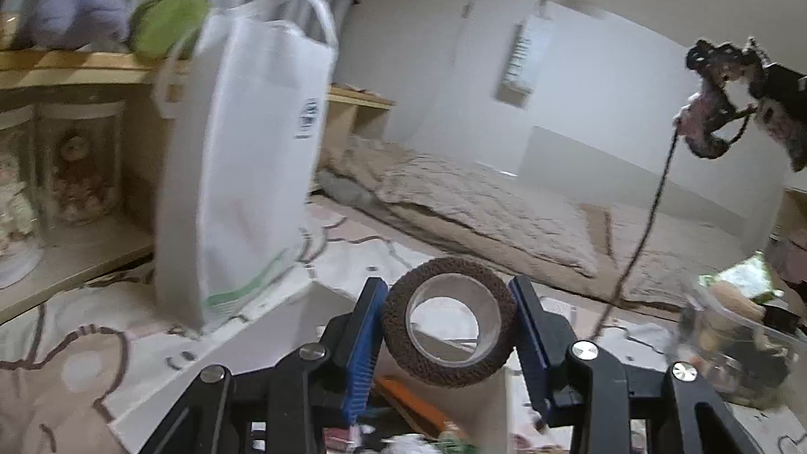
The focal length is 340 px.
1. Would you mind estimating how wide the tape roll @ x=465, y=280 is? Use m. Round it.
I'd say 0.04 meters.
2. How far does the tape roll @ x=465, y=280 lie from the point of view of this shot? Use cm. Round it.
The camera is 11 centimeters from the tape roll @ x=465, y=280.
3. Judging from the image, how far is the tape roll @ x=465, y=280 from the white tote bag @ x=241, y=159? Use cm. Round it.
They're about 32 centimeters apart.
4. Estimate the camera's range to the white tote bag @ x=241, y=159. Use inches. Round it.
Approximately 13 inches.
